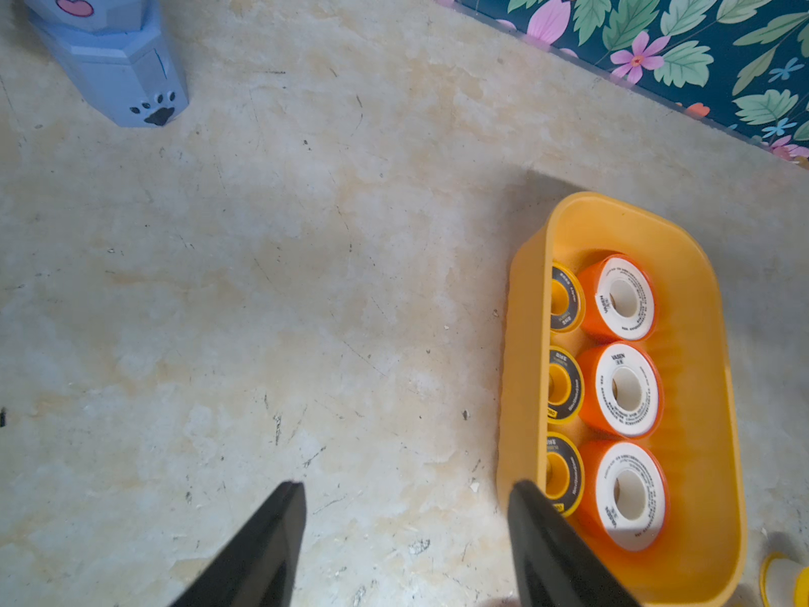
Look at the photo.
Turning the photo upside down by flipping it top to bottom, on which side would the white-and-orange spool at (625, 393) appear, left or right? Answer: Right.
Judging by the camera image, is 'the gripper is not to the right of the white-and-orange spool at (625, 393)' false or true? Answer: True.
